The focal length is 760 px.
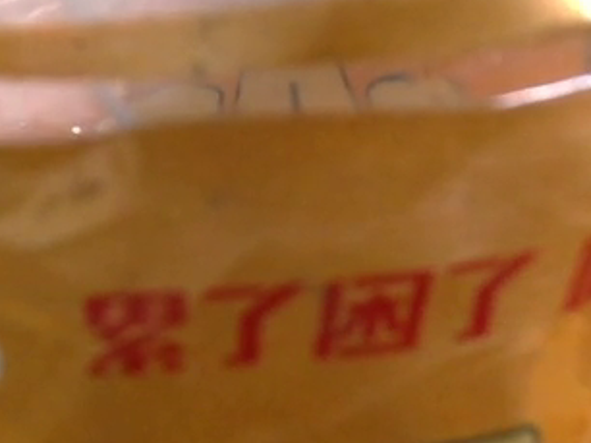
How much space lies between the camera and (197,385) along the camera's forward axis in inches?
1.98

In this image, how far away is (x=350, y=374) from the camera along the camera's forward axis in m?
0.050

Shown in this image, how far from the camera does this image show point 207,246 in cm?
4.9

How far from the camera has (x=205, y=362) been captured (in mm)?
50

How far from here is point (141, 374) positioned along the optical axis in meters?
0.051

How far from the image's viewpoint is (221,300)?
5.0 cm

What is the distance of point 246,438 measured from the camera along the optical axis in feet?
0.166
